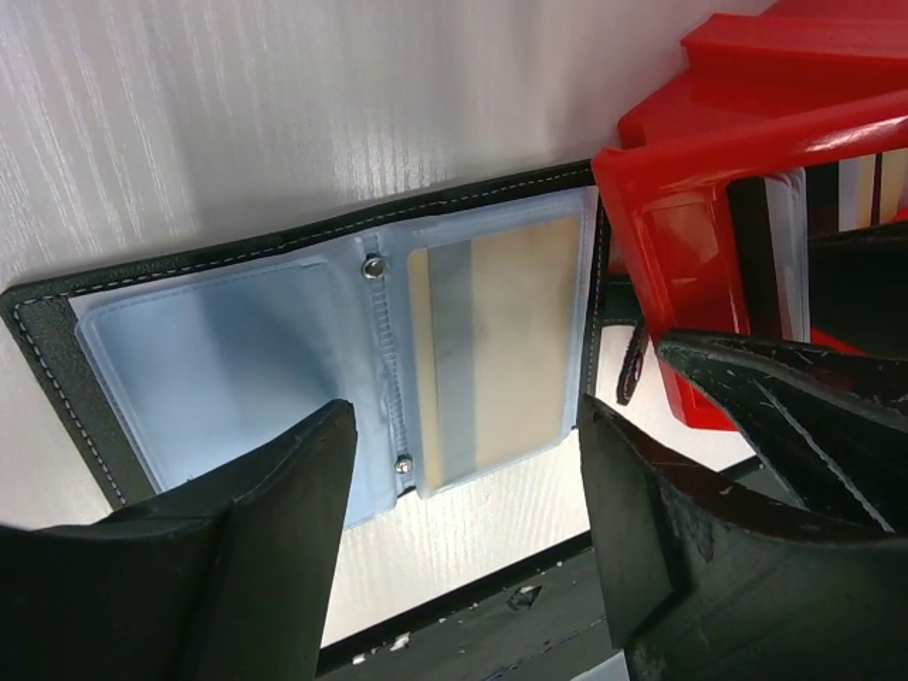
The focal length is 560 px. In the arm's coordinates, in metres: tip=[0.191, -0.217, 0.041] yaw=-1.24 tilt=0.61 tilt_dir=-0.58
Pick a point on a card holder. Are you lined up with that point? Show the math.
Card holder: at (443, 322)
Spot straight below the gripper: (433, 377)
Offset right in the image ≈ 0.003 m
Offset up in the image ≈ 0.018 m
Image right, in the arm's axes = (cos(yaw), sin(yaw)) = (cos(-1.24), sin(-1.24)) = (0.325, -0.946)
Image up, in the arm's axes = (-sin(yaw), cos(yaw)) = (0.946, 0.325)
Move = offset right × image right + offset up × image up = 0.003 × (0.325, -0.946) + 0.018 × (0.946, 0.325) = (0.018, 0.003) m
Goal = tip + move = (0.191, -0.217) + (0.018, 0.003) = (0.209, -0.214) m
Distance to move = √(0.018² + 0.003²) = 0.018 m
Lined up (within 0.02 m)? 0.018 < 0.02, so yes
